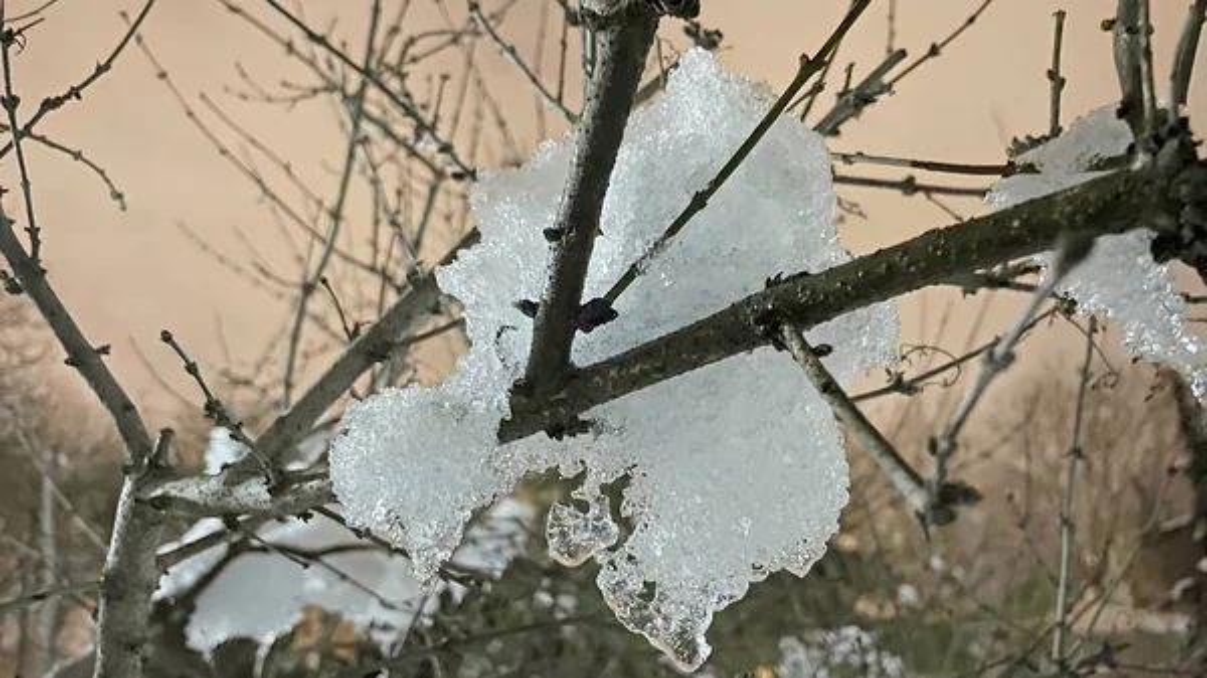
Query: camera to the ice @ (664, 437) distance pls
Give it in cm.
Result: 48.3 cm
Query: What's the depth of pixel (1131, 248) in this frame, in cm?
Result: 44.3 cm
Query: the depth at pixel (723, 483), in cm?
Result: 48.3 cm
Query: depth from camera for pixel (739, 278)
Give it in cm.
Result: 48.1 cm
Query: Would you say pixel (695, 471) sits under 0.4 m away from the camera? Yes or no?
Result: No
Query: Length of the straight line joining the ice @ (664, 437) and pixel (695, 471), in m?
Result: 0.012 m
